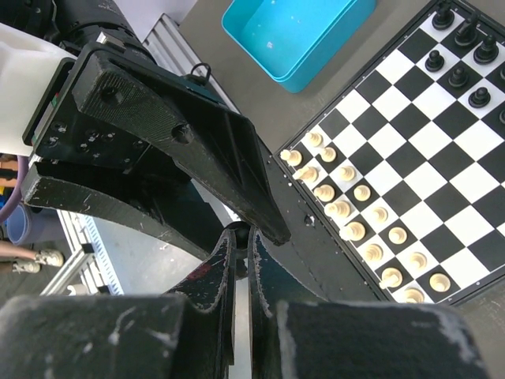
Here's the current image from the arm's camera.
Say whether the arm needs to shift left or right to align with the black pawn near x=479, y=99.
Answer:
right
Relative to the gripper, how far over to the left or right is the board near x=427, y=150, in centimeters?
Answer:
right by 23cm
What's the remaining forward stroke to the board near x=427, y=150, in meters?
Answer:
0.21m
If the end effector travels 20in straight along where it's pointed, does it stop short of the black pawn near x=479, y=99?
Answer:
nope
